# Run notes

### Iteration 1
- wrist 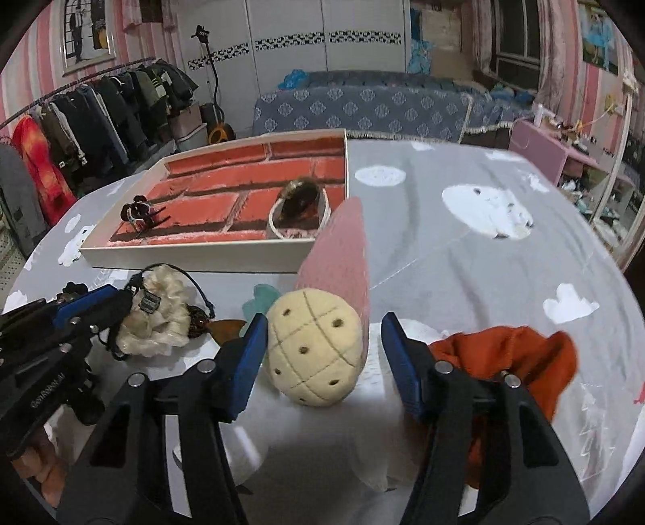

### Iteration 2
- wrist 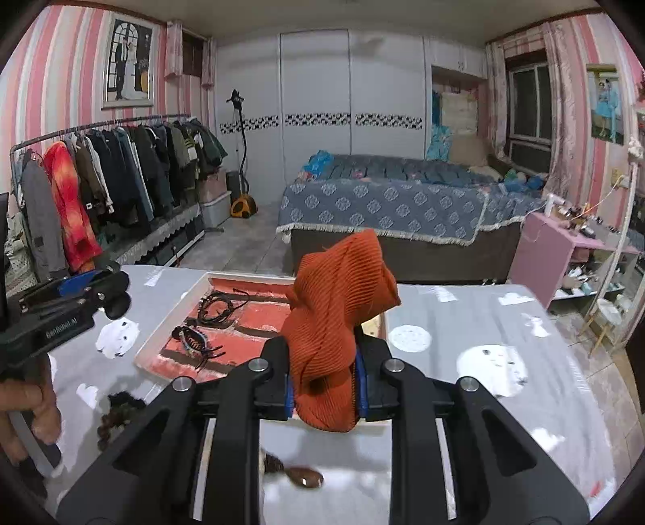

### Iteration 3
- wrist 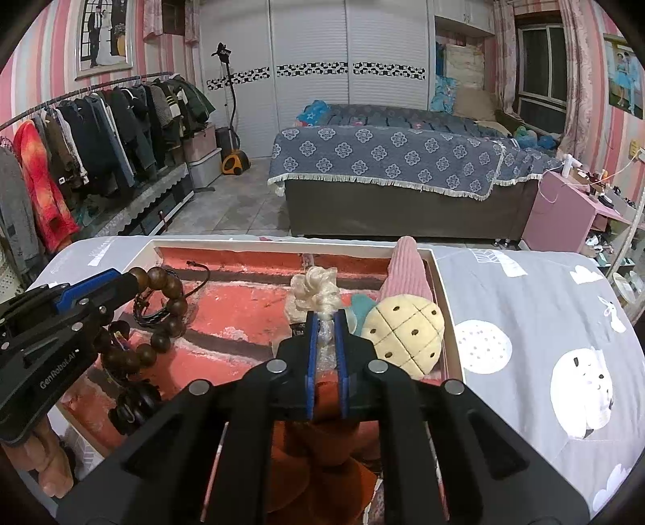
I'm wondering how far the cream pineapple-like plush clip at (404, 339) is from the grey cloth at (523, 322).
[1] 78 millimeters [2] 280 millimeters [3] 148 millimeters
3

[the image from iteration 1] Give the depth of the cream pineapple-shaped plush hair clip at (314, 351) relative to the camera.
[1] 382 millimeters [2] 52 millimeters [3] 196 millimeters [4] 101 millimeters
4

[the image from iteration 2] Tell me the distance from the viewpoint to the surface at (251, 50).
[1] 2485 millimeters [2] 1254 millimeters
1

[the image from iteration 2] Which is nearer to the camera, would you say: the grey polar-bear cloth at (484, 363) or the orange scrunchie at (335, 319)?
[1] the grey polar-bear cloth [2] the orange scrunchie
2

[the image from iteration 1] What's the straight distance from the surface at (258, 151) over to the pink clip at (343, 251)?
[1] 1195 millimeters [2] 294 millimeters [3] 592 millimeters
2

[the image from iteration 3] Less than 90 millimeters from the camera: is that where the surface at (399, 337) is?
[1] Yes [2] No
2

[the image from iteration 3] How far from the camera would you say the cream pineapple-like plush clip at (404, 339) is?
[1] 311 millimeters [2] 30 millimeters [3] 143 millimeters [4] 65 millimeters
3

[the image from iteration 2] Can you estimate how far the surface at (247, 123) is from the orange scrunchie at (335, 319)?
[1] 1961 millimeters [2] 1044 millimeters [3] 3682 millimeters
3

